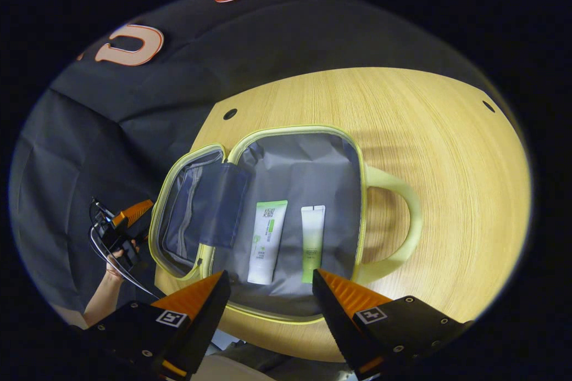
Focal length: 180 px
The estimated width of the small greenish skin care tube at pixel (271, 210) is 0.041m.
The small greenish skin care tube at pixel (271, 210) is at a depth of 0.284m.
